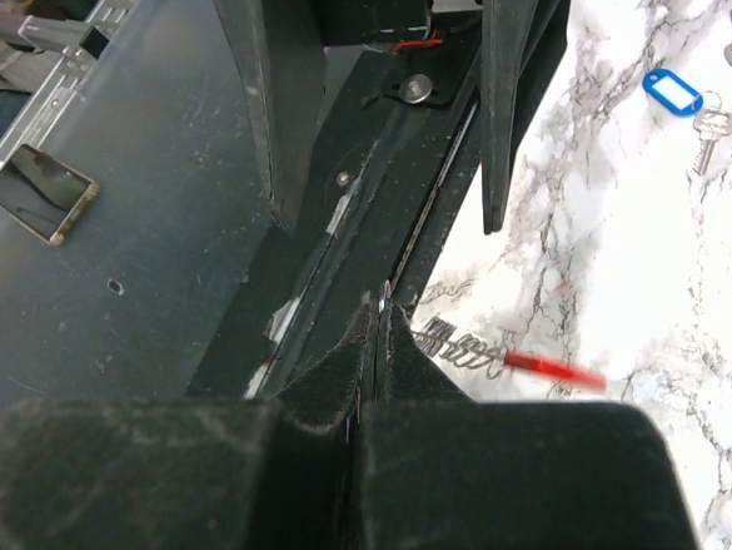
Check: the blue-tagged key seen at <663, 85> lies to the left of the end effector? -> no
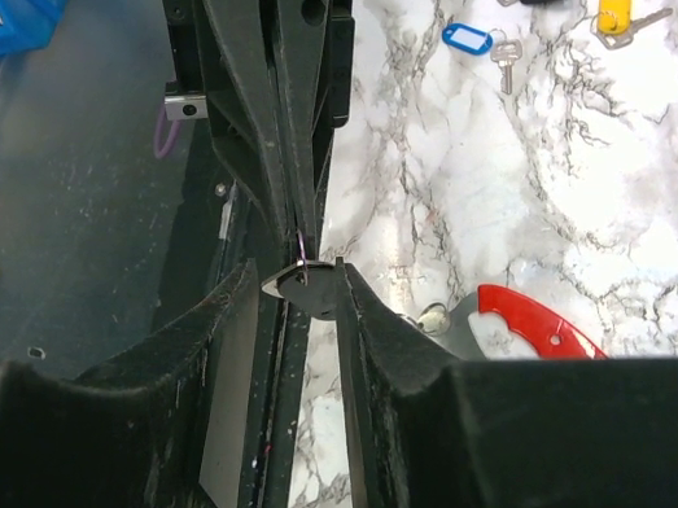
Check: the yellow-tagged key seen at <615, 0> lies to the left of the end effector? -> no
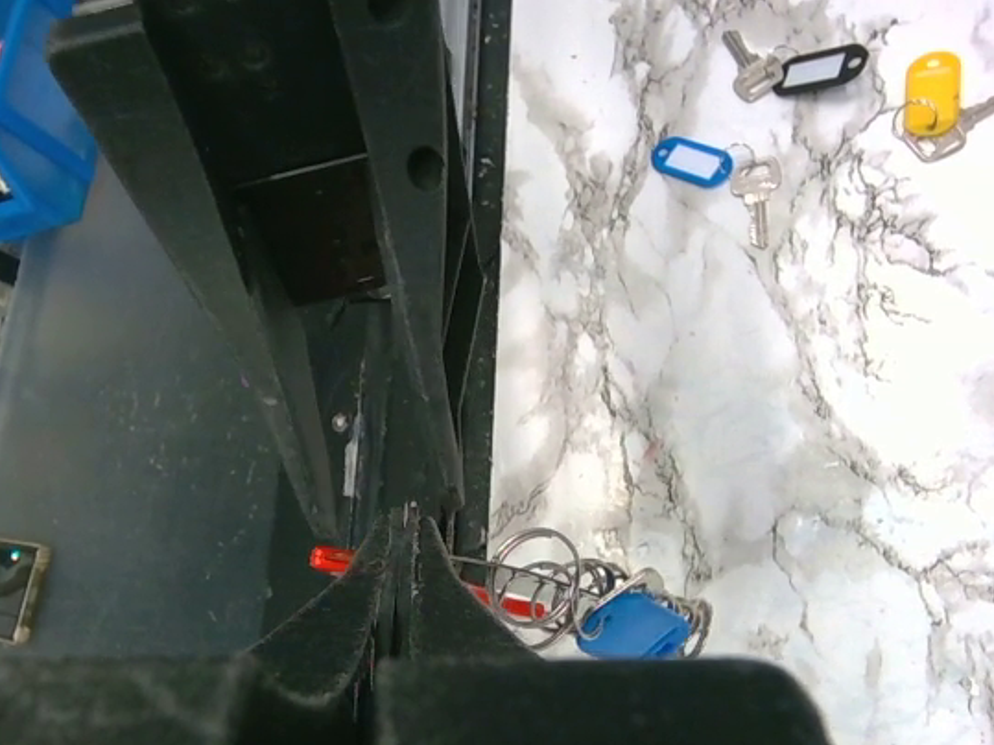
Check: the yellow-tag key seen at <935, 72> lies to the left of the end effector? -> no
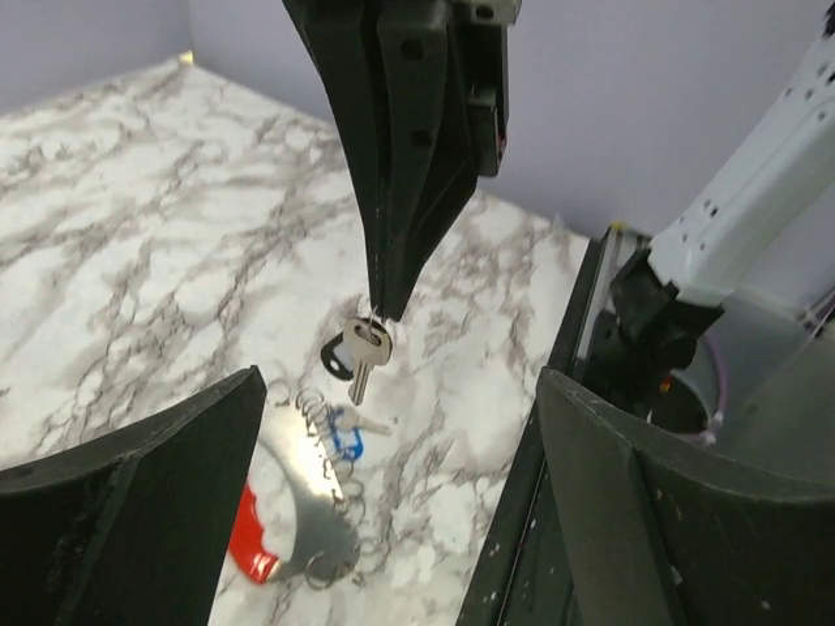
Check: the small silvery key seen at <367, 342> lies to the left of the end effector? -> yes
